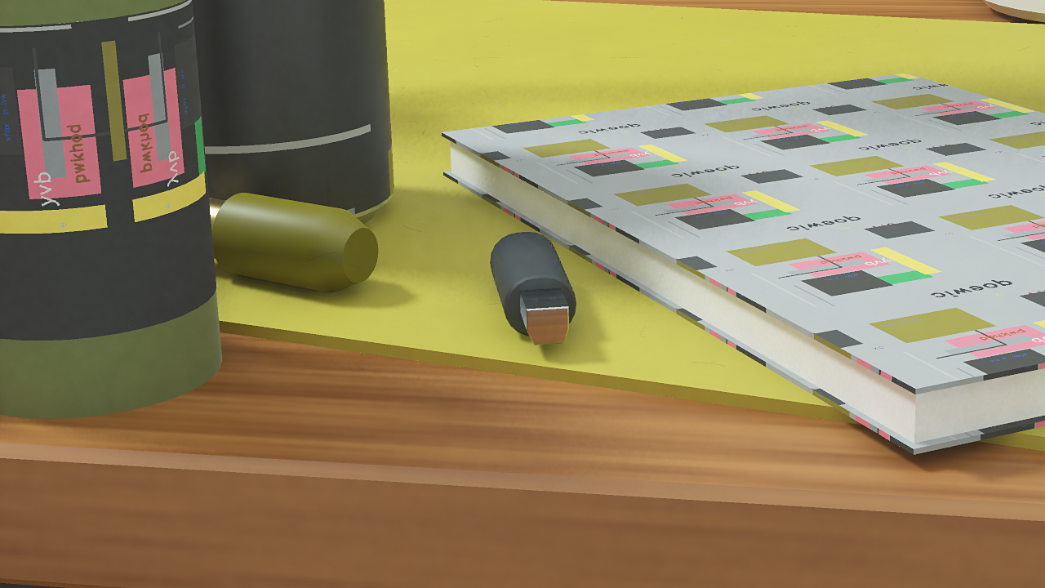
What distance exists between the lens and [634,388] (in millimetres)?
344

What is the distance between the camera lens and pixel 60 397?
1.113ft

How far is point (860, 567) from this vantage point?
0.301 meters

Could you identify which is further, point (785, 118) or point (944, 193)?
point (785, 118)

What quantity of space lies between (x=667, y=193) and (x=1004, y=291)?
0.095 m

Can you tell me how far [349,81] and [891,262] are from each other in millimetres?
134

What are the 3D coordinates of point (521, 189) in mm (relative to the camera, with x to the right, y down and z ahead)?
(0, -25, 447)

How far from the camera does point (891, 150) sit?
0.453 m

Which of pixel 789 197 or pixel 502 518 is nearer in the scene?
pixel 502 518

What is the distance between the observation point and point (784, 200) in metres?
0.414

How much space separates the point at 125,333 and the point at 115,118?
0.039 metres

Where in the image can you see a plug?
(291, 242)

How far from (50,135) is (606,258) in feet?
0.431

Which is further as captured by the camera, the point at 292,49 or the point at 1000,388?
the point at 292,49

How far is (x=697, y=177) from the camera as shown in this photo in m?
0.435

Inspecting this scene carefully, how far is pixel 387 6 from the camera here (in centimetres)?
75.2

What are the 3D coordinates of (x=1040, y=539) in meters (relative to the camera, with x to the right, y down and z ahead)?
(0.080, 0.038, 0.293)

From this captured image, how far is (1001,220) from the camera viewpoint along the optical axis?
39.3 cm
